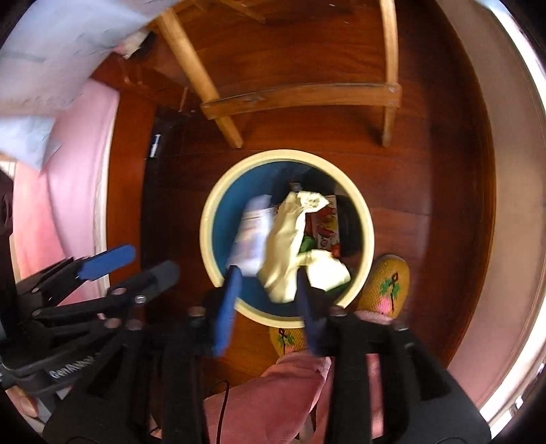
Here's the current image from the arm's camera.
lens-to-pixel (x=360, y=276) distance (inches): 10.8
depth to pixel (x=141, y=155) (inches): 20.6
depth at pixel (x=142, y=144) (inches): 20.4
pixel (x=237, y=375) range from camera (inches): 26.0
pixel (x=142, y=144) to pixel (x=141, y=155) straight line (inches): 1.3
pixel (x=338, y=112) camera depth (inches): 19.9
